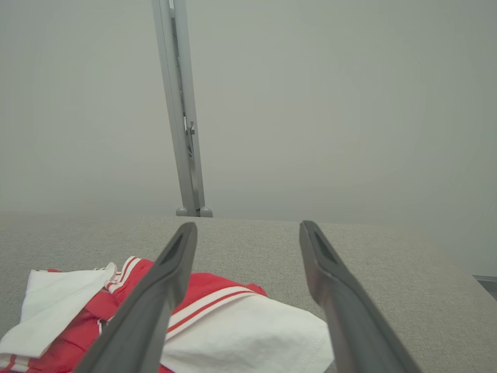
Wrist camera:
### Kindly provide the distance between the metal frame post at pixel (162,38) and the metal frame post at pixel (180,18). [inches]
2.5 inches

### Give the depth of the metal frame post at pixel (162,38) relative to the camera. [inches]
23.9 inches

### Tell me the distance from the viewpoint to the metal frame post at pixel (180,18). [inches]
23.2 inches

